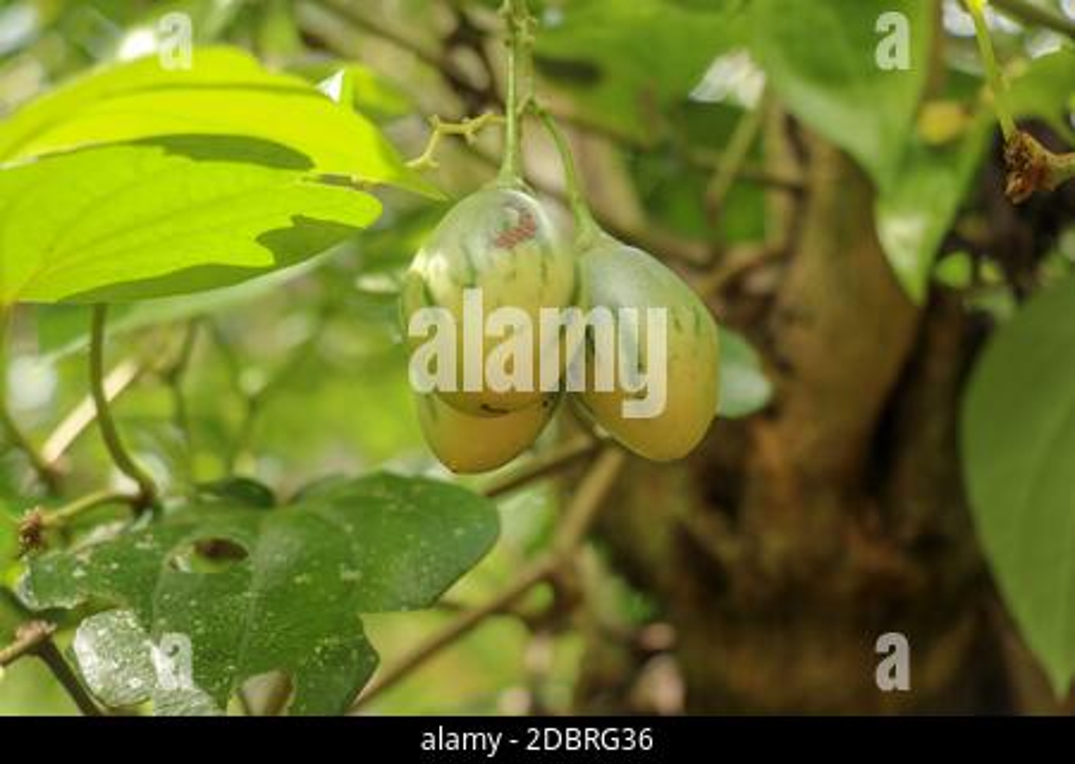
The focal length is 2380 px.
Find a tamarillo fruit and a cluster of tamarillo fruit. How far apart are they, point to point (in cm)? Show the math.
Tamarillo fruit: pixel (502, 278), depth ≈ 56.3 cm
Cluster of tamarillo fruit: pixel (555, 280), depth ≈ 56.8 cm
Gap in the image plane ≈ 1.2 cm
Depth gap = 56.8 - 56.3 = 0.5 cm
Total distance = √(gap in the image plane² + depth gap²) = √(1.2² + 0.5²) = 1.3 cm
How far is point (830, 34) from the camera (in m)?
0.777
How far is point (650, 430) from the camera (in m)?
0.592
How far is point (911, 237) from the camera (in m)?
0.769
